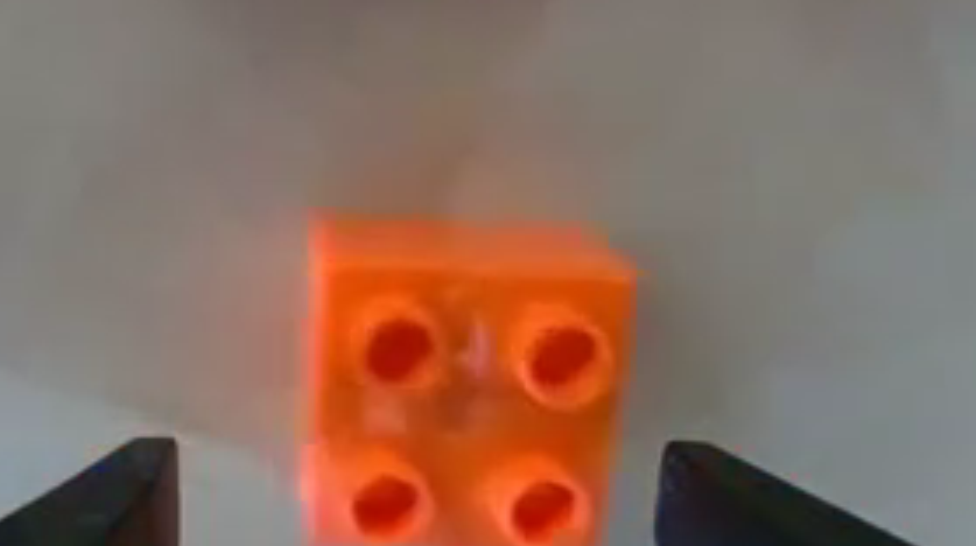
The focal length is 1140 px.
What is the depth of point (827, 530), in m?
0.085
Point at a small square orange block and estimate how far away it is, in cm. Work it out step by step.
Position in the image: (470, 393)
Endpoints: (304, 381), (622, 390)
Size in pixels = sqrt((622 - 304)^2 + (390 - 381)^2) = 318 px
True size ≈ 3.4 cm
Distance from the camera = focal length * true size / size in pixels = 1140 * 3.4 / 318 = 12.2 cm
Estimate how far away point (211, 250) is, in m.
0.138
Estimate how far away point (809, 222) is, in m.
0.144
